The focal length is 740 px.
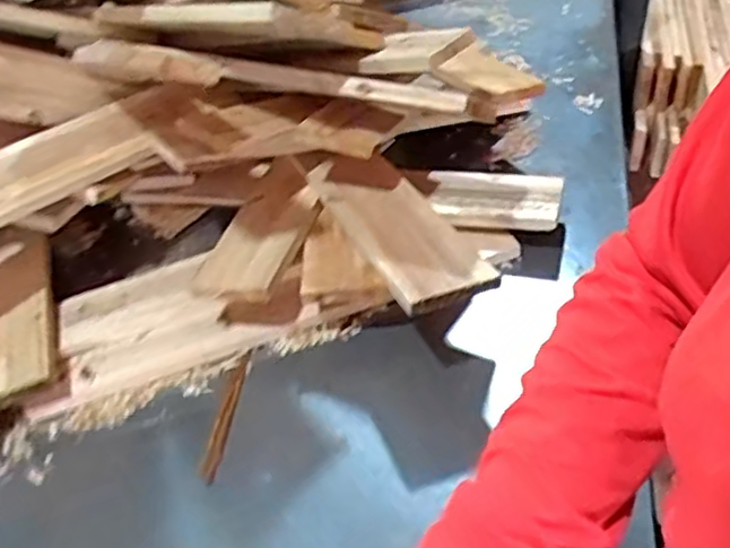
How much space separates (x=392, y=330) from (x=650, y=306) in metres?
0.369

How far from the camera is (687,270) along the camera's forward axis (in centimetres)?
32.3

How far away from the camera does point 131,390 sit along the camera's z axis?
27.13 inches

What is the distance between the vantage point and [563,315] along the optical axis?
1.257 ft

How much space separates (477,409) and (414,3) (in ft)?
2.645

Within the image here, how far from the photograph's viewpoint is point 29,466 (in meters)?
0.647

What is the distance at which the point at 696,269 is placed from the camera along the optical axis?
316 mm

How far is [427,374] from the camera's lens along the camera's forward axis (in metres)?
0.670

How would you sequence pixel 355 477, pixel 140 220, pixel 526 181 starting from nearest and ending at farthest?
pixel 355 477 → pixel 526 181 → pixel 140 220

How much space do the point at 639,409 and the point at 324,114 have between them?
45.8 cm

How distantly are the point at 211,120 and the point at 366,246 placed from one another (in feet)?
0.656

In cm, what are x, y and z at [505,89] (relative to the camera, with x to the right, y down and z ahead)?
(15.2, -20.0, 80.4)

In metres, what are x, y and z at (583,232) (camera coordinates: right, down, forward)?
(0.231, -0.044, 0.784)

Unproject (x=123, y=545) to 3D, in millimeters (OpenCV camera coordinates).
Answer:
(-192, 215, 585)

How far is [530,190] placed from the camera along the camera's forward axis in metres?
0.776

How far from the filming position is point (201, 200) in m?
0.870

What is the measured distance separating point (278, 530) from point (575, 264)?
0.392m

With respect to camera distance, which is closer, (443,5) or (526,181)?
(526,181)

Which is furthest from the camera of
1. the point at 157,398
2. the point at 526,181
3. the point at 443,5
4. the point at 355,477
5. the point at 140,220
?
the point at 443,5

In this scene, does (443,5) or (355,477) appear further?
(443,5)

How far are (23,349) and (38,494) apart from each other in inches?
5.32

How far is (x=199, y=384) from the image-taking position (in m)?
0.695
